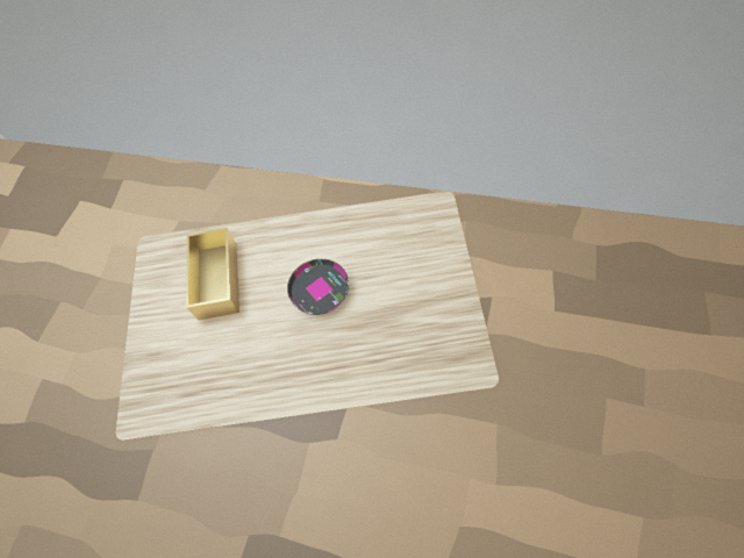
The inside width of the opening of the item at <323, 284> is 0.08 m.
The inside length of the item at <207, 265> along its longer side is 0.11 m.
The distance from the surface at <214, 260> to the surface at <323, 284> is 0.17 m.
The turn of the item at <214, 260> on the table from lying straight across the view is 81 degrees.
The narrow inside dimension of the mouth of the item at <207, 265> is 0.05 m.
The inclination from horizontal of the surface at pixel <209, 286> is 0 degrees.
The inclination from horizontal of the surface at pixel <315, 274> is 0 degrees.
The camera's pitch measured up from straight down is 29 degrees.
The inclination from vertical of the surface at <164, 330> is 90 degrees.
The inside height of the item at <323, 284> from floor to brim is 0.01 m.
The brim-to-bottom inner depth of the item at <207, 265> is 0.04 m.
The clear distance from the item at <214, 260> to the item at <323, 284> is 0.07 m.
